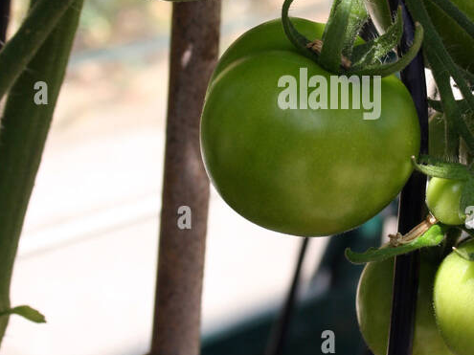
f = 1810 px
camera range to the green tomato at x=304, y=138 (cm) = 50.0
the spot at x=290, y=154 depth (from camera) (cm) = 50.1
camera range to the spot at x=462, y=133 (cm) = 51.7
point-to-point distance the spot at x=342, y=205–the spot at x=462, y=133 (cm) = 4.1
